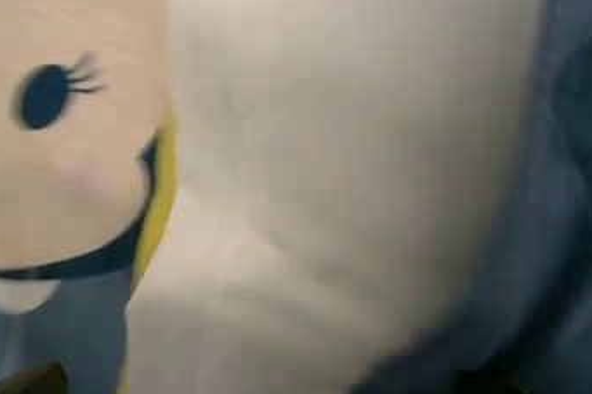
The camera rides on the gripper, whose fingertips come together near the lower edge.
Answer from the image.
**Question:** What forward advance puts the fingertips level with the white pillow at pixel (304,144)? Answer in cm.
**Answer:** 1.0 centimetres

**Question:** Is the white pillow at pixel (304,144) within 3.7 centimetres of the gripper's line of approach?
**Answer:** No

